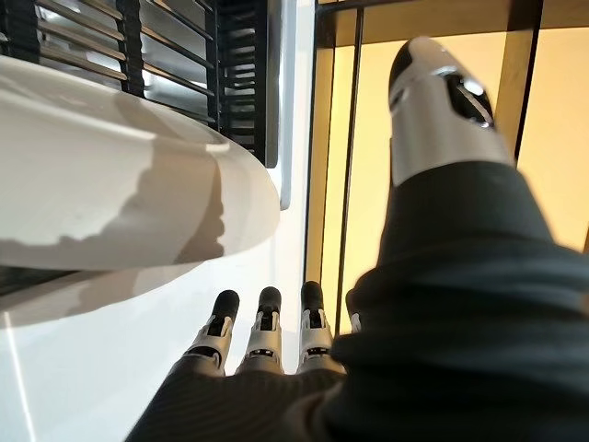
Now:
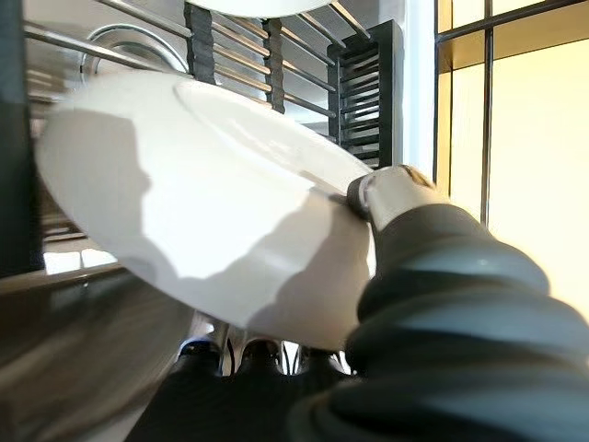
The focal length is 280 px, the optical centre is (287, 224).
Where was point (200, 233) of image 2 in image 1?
out of view
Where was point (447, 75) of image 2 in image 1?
[330, 50]
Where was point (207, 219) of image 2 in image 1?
out of view
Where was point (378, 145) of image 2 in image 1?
[254, 106]
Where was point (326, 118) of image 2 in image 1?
[203, 69]
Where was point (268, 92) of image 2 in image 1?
[120, 22]
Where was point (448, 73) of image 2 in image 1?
[331, 49]
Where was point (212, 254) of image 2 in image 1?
out of view
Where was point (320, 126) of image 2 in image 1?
[197, 77]
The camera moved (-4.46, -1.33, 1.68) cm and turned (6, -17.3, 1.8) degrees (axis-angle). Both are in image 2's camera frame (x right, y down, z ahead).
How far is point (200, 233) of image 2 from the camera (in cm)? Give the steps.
Match in image 1: out of view, so can't triangulate
Depth ≈ 7.5 cm
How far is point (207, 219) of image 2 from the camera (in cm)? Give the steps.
Match in image 1: out of view, so can't triangulate
Depth ≈ 7.6 cm
